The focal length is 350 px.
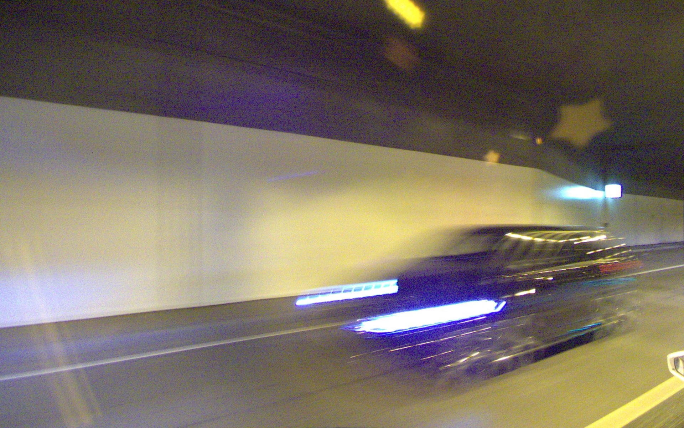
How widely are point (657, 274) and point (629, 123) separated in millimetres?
6611

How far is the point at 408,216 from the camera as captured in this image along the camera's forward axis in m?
7.60

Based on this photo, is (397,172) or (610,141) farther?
(610,141)

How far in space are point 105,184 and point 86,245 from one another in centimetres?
82

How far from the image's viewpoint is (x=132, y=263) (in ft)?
16.1

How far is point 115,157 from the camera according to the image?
481cm

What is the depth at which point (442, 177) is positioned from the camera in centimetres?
810

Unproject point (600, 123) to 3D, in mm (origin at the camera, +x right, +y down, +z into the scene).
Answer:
(9724, -3388, 13329)

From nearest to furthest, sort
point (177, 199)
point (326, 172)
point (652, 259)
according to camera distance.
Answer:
point (177, 199) < point (326, 172) < point (652, 259)

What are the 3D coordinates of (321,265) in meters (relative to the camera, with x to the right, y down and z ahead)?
(-0.44, 0.87, 6.48)

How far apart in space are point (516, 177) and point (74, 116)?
9.66 metres

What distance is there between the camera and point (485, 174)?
8.97 metres

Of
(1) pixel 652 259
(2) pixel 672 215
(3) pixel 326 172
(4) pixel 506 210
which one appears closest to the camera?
(3) pixel 326 172

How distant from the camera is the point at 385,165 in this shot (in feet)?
23.9

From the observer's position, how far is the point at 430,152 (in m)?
7.95

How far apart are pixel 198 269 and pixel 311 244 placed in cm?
195

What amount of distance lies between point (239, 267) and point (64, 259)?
224 centimetres

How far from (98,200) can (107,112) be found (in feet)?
3.84

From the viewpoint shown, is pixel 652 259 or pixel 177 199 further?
pixel 652 259

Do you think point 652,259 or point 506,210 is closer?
point 506,210

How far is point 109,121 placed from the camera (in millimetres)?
4786

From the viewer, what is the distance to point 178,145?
523 centimetres

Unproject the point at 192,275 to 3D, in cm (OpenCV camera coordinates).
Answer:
(-230, 86, 532)
